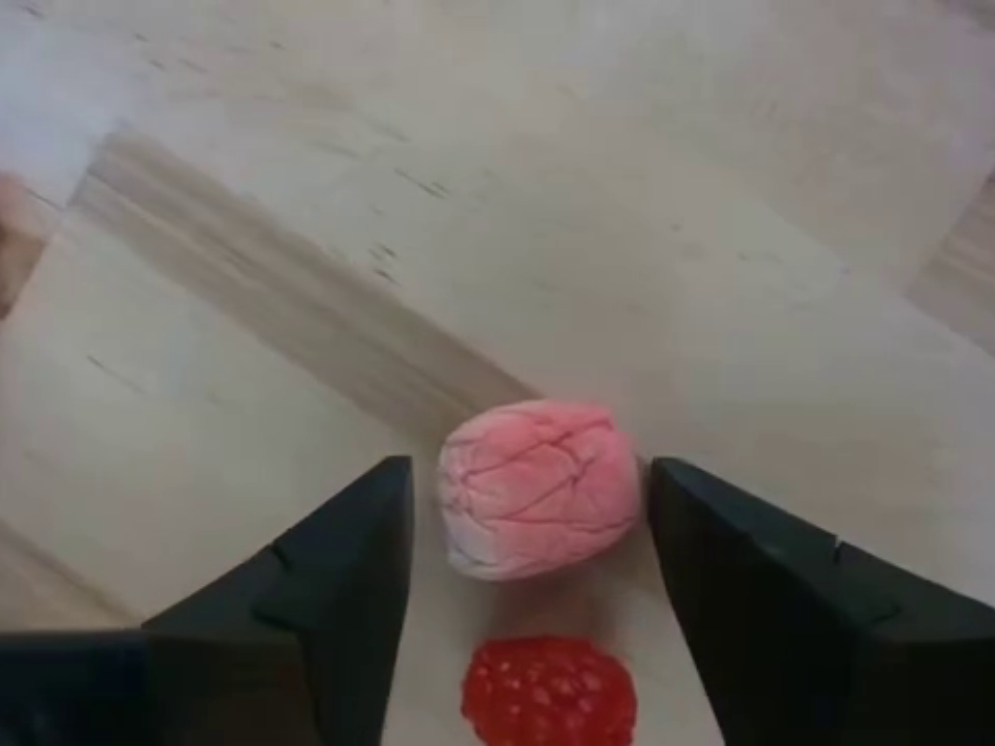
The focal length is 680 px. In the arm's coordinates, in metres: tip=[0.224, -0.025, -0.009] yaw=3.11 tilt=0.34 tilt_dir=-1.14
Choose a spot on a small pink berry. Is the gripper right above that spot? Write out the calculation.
Small pink berry: pixel (535, 488)
Spot straight below the gripper: (553, 489)
Offset right in the picture ≈ -0.003 m
Offset up in the picture ≈ 0.001 m
Picture right, in the arm's axes = (cos(yaw), sin(yaw)) = (cos(3.11), sin(3.11)) = (-1.000, 0.032)
Picture up, in the arm's axes = (-sin(yaw), cos(yaw)) = (-0.032, -1.000)
Move = offset right · picture right + offset up · picture up = -0.003 · (-1.000, 0.032) + 0.001 · (-0.032, -1.000) = (0.003, -0.001) m
New position = tip + move = (0.224, -0.025) + (0.003, -0.001) = (0.227, -0.026) m
Distance to move = √(0.003² + (-0.001)²) = 0.003 m
Lined up (within 0.02 m)? 0.003 < 0.02, so yes
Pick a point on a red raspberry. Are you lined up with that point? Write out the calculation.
Red raspberry: pixel (546, 691)
Spot straight below the gripper: (553, 489)
Offset right in the picture ≈ -0.001 m
Offset up in the picture ≈ -0.030 m
Picture right, in the arm's axes = (cos(yaw), sin(yaw)) = (cos(3.11), sin(3.11)) = (-1.000, 0.032)
Picture up, in the arm's axes = (-sin(yaw), cos(yaw)) = (-0.032, -1.000)
Move = offset right · picture right + offset up · picture up = -0.001 · (-1.000, 0.032) + (-0.030) · (-0.032, -1.000) = (0.002, 0.030) m
New position = tip + move = (0.224, -0.025) + (0.002, 0.030) = (0.226, 0.005) m
Distance to move = √(0.002² + 0.030²) = 0.030 m
Lined up (within 0.02 m)? 0.030 ≥ 0.02, so no
